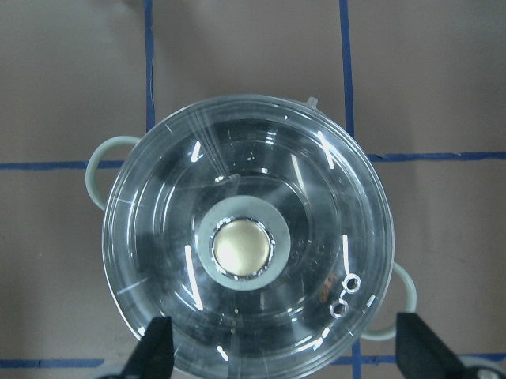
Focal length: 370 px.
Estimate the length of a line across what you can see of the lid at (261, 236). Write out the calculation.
Actual span ≈ 24.0 cm
Endpoints: (103, 236), (392, 236)
Apparent span = 392 - 103 = 289 px
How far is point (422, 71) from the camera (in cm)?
44.0
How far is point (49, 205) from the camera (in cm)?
44.2
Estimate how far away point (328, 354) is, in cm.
30.3
